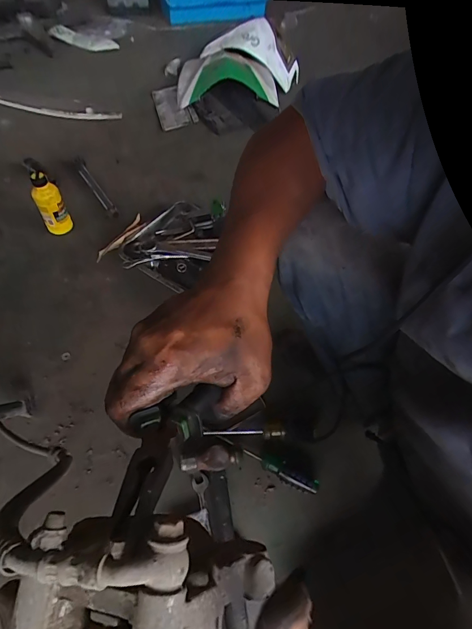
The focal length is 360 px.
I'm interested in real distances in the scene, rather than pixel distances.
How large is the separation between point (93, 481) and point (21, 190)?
904mm

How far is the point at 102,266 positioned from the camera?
0.89 meters

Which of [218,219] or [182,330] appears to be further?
[218,219]

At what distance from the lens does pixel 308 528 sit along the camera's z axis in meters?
0.59

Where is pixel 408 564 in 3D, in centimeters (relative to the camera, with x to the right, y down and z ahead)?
(13.7, 19.8, 28.5)

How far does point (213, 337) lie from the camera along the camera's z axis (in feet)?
0.73

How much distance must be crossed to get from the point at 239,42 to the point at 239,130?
37.4cm

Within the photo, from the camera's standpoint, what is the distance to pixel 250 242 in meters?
0.27

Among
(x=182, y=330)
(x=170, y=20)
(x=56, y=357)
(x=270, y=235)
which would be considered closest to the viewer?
(x=182, y=330)

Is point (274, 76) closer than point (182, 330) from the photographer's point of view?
No

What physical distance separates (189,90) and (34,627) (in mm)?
1459

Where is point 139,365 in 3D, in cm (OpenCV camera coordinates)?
(-5.9, 3.1, 22.0)

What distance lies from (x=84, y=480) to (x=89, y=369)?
223 mm

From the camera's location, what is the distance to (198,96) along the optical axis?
1272 millimetres

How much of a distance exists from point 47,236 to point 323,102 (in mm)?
901

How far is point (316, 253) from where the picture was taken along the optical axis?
40.5 centimetres

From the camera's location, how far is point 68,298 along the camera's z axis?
33.14 inches

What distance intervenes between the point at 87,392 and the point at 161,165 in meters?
0.79

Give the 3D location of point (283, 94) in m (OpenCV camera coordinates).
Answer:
(0.184, -0.844, 1.378)

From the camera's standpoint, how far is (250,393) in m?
0.23

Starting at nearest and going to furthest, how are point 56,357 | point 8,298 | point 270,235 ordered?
1. point 270,235
2. point 56,357
3. point 8,298

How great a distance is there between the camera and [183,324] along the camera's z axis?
231 millimetres

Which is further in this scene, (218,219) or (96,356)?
(218,219)
